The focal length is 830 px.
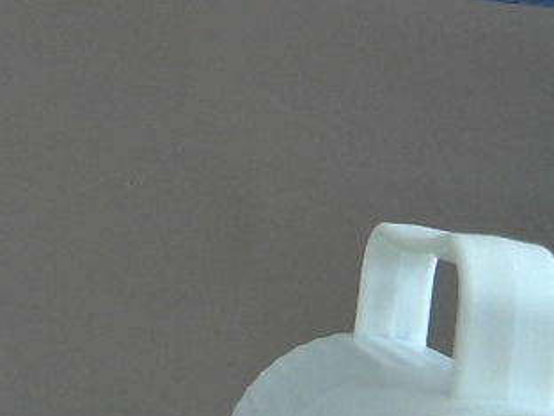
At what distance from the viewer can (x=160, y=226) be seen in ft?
1.109

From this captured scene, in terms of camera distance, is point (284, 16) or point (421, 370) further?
point (284, 16)

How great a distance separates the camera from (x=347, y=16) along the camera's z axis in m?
0.333

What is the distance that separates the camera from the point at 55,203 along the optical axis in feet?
1.107

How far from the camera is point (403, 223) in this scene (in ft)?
1.106

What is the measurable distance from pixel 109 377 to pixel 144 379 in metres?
0.015

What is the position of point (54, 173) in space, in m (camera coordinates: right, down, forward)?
(-0.093, -0.014, 0.337)

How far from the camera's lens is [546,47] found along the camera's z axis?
13.13 inches

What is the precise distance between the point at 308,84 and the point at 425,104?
0.153 feet

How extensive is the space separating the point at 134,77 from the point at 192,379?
4.98 inches

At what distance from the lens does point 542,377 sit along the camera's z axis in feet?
0.606

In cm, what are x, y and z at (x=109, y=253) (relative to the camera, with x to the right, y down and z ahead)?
(-6.9, 1.9, 33.9)

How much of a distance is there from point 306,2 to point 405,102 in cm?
5.6

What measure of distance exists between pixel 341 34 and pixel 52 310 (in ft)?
0.539

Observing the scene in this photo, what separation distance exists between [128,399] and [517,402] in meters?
0.200

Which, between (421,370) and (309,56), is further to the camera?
(309,56)

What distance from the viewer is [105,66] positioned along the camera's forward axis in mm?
334

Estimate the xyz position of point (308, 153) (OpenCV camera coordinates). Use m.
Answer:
(0.012, -0.022, 0.336)

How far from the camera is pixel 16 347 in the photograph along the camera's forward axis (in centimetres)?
34.1

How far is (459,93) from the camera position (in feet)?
1.098

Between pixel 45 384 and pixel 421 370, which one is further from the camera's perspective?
pixel 45 384
